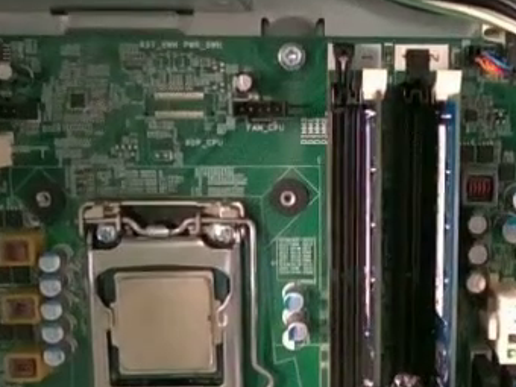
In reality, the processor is 1.3 inches wide.
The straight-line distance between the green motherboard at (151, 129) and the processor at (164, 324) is 2.4 inches.
